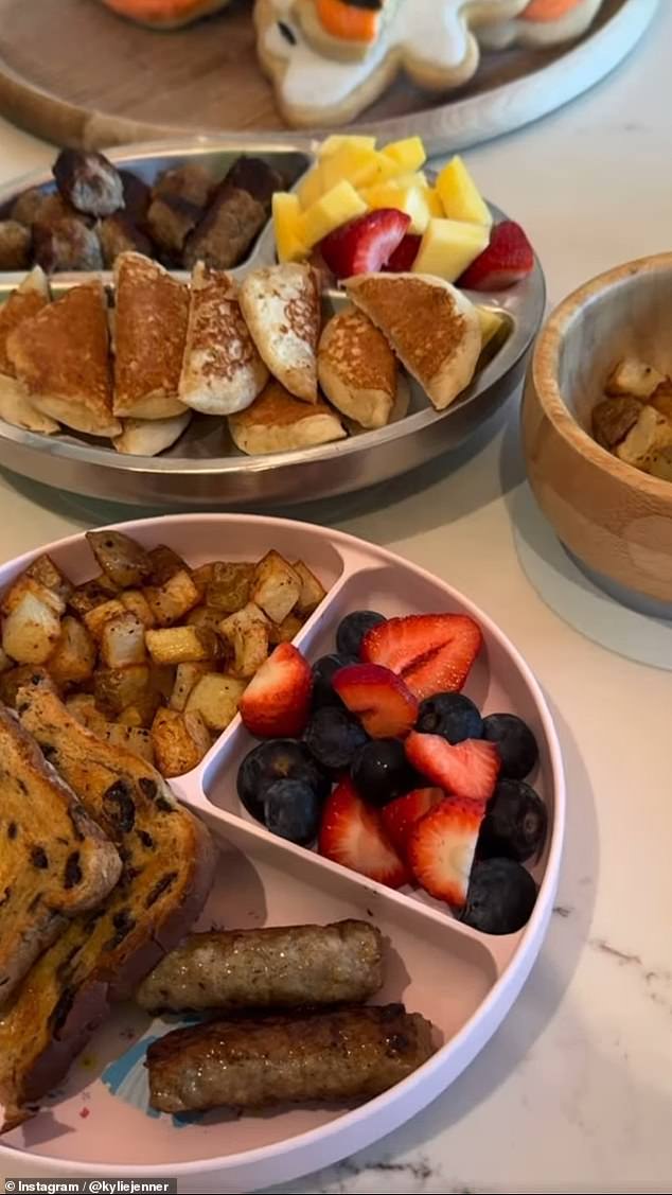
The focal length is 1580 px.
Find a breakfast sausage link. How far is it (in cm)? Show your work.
Position in the image: (287, 1059)
Edges: (149, 1075), (431, 1040)
Size in the image = sqrt((431 - 149)^2 + (1075 - 1040)^2) = 284 px
Real size ≈ 7.5 cm
Depth = focal length * real size / size in the image = 1580 * 7.5 / 284 = 41.7 cm
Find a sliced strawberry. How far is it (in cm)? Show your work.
Position in the image: (425, 650)
Edges: (361, 647), (478, 652)
Size in the image = sqrt((478 - 361)^2 + (652 - 647)^2) = 117 px
Real size ≈ 3.7 cm
Depth = focal length * real size / size in the image = 1580 * 3.7 / 117 = 50.0 cm
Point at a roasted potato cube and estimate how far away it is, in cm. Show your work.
Position in the image: (178, 741)
Edges: (178, 774), (179, 714)
Size in the image = sqrt((179 - 178)^2 + (774 - 714)^2) = 60 px
Real size ≈ 1.9 cm
Depth = focal length * real size / size in the image = 1580 * 1.9 / 60 = 50.0 cm
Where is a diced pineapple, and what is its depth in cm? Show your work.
Position in the image: (451, 247)
Edges: (413, 269), (485, 228)
Size in the image = sqrt((485 - 413)^2 + (269 - 228)^2) = 83 px
Real size ≈ 3.1 cm
Depth = focal length * real size / size in the image = 1580 * 3.1 / 83 = 59.0 cm
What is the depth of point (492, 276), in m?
0.595
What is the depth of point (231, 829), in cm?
46.8
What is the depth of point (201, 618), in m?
0.528
